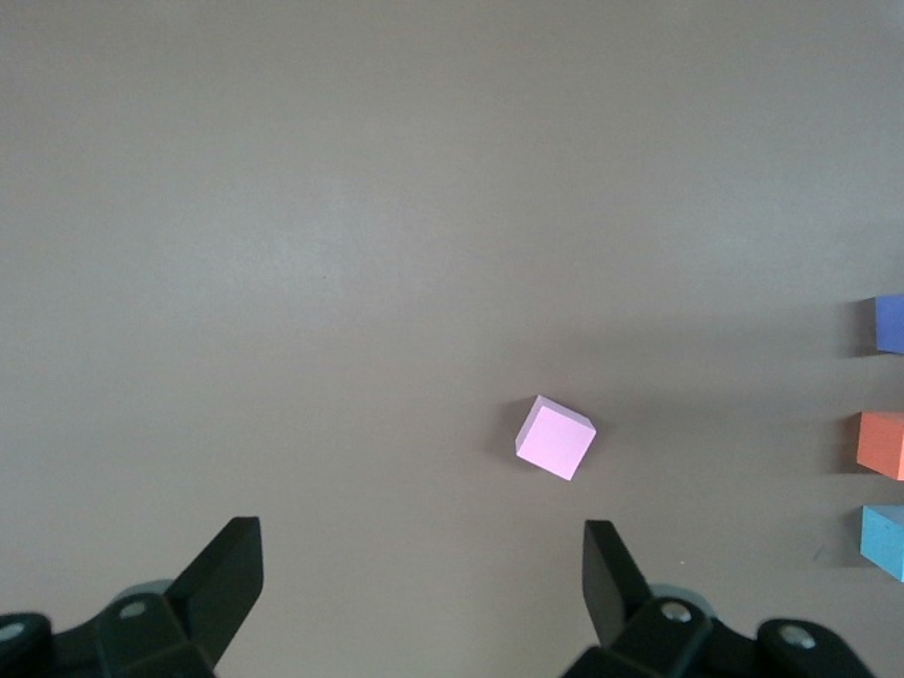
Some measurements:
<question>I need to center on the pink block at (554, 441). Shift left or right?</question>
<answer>right</answer>
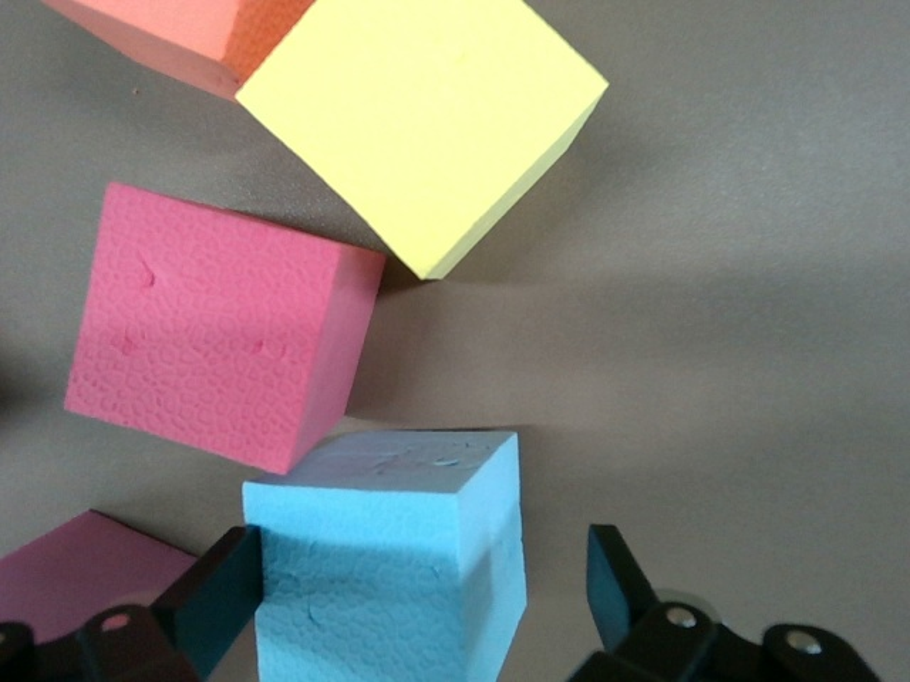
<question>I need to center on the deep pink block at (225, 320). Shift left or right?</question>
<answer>left</answer>
